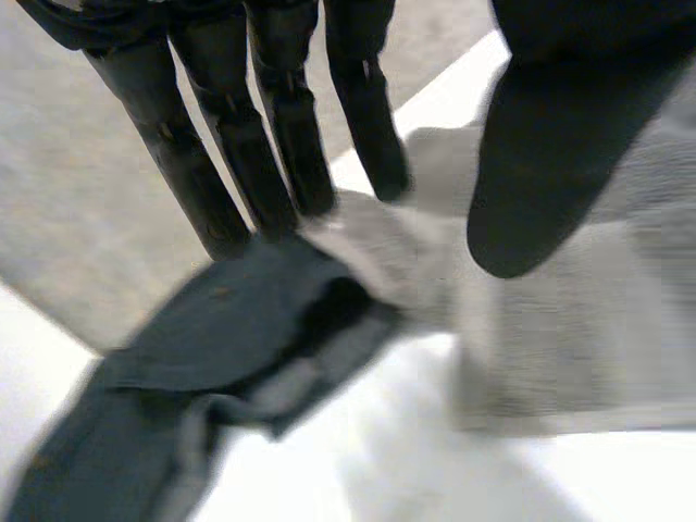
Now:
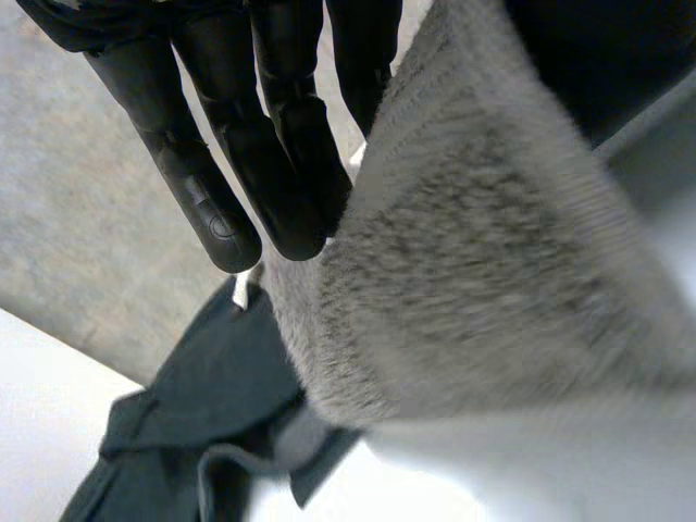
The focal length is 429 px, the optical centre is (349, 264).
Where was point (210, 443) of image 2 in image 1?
[198, 392]
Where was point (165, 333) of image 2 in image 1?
[118, 300]
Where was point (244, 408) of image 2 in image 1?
[229, 368]
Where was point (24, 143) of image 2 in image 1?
[17, 95]
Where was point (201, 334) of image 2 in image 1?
[184, 305]
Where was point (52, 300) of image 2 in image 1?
[13, 251]
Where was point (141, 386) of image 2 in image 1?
[86, 347]
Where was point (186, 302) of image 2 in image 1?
[145, 276]
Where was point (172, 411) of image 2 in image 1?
[164, 364]
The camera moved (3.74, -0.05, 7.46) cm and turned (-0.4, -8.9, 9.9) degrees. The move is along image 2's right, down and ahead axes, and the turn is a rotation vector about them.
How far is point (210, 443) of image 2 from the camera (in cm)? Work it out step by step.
In image 1: (198, 392)
Lens distortion: small
Without the rotation = (198, 392) rotated by (0.4, 8.9, -9.9) degrees = (292, 402)
Disparity in x = 292 − 210 = 82 px
Pixels from centre = 292 − 349 = -57 px
Depth = (focal length × move right − pixels from centre × move ahead) / disparity = (429 × 3.74 − (-57) × 7.46) / 82 = (1604.46 − (-425.22)) / 82 = 2029.68 / 82 = 24.8 cm
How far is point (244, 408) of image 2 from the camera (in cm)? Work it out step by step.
In image 1: (229, 368)
Lens distortion: small
Without the rotation = (229, 368) rotated by (0.4, 8.9, -9.9) degrees = (317, 375)
Disparity in x = 317 − 244 = 73 px
Pixels from centre = 317 − 349 = -32 px
Depth = (focal length × move right − pixels from centre × move ahead) / disparity = (429 × 3.74 − (-32) × 7.46) / 73 = (1604.46 − (-238.72)) / 73 = 1843.18 / 73 = 25.2 cm
